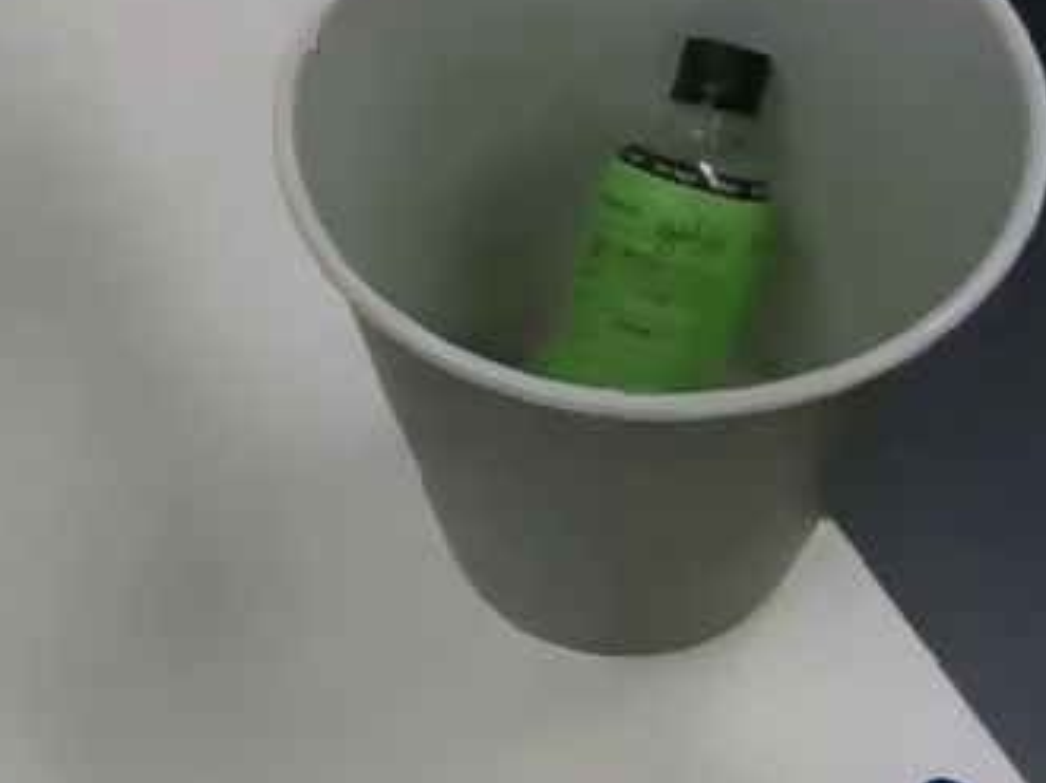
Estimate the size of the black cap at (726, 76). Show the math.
True size ≈ 2.8 cm
Endpoints: (680, 67), (764, 85)
Size in pixels = sqrt((764 - 680)^2 + (85 - 67)^2) = 86 px
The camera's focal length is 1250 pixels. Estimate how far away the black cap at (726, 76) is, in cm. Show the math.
Depth = focal length * true size / size in pixels = 1250 * 2.8 / 86 = 40.7 cm
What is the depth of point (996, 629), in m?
1.237
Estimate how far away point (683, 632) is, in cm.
47.5
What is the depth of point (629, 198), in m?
0.420
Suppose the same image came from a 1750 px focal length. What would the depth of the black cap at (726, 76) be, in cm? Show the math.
Depth = focal length * true size / size in pixels = 1750 * 2.8 / 86 = 57.0 cm
